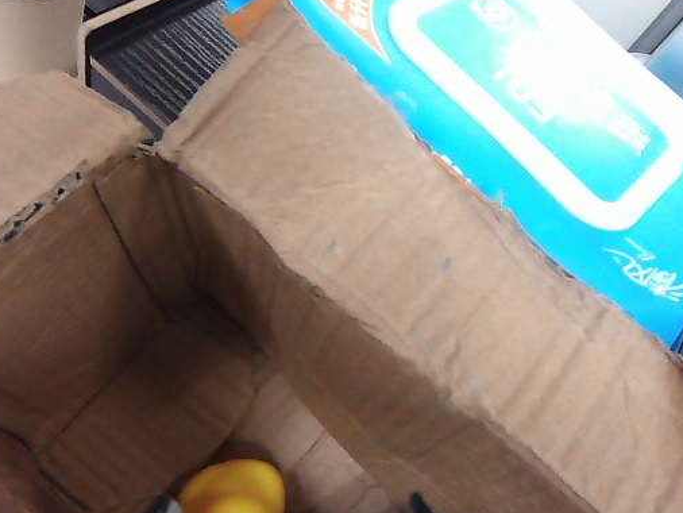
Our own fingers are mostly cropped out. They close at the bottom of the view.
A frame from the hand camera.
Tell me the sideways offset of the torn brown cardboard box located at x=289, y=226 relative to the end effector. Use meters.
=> left by 0.011 m
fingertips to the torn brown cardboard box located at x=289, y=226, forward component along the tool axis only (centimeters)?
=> 8.8 cm
